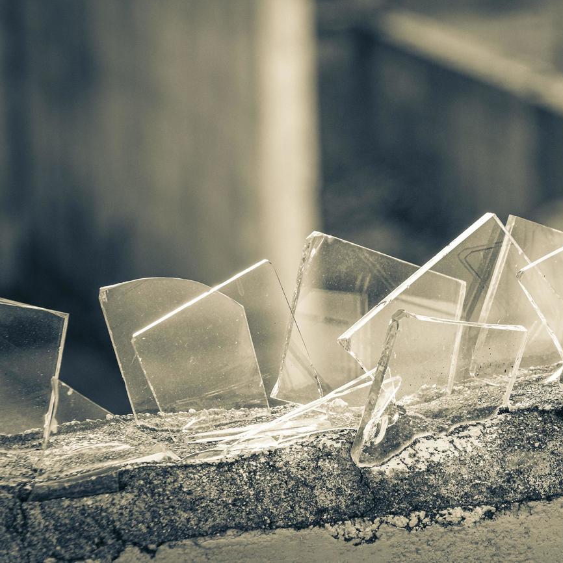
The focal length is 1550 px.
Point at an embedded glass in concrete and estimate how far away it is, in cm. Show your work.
Location: (436, 381)
Opposite edges: (352, 446), (522, 326)
Apparent size = sqrt((522 - 352)**2 + (446 - 326)**2) = 208 px
True size ~ 10.4 cm
Distance = focal length * true size / apparent size = 1550 * 10.4 / 208 = 77.5 cm
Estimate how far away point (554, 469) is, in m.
0.76
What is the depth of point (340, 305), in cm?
83.1
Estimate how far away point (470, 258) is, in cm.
81.2
